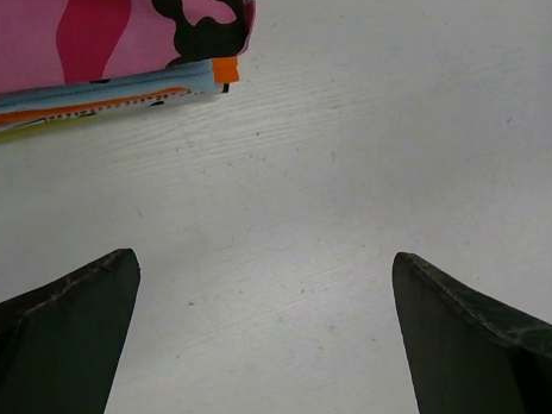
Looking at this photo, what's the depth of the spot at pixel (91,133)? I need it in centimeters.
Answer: Around 34.3 centimeters
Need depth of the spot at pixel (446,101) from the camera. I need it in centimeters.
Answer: Around 43.6 centimeters
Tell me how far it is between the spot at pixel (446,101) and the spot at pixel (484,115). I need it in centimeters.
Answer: Around 4.6 centimeters
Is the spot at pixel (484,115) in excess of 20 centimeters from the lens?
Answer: Yes
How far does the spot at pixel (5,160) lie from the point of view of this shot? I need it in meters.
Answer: Around 0.326 meters
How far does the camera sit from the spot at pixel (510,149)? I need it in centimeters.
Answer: Around 46.3 centimeters
